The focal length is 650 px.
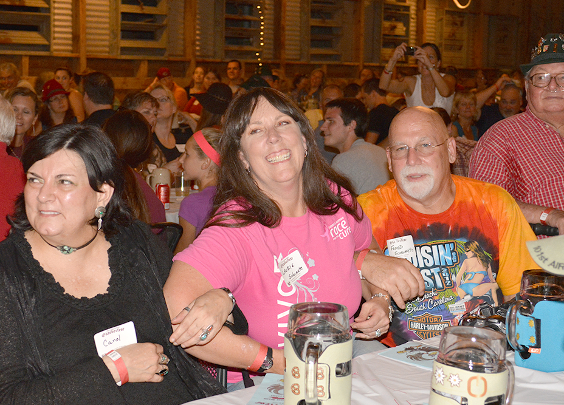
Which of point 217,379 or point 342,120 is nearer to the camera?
point 217,379

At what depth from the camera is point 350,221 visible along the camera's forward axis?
2245mm

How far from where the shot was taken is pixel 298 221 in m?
2.09

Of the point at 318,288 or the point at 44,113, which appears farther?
the point at 44,113

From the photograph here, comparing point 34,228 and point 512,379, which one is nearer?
point 512,379

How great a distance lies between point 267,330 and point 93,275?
53 cm

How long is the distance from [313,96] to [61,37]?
3.89 meters

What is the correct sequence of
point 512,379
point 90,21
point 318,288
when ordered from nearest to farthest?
point 512,379 < point 318,288 < point 90,21

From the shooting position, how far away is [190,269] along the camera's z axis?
1.78 metres

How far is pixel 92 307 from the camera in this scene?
1797 mm

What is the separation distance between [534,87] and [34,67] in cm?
833

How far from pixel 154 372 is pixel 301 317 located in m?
0.58

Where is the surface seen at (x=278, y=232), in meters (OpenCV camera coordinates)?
(-0.01, 0.09, 2.02)

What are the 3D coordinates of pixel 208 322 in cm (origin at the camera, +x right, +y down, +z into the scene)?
(-17, 29, 156)

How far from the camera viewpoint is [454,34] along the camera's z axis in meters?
15.2

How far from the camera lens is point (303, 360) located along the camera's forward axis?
125 centimetres

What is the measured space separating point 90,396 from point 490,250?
154cm

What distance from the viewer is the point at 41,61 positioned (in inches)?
389

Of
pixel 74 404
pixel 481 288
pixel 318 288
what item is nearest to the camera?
pixel 74 404

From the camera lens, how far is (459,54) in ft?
50.5

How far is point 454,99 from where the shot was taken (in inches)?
302

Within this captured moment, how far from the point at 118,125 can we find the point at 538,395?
2608mm

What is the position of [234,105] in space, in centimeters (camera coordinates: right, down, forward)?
(-15, -31, 213)
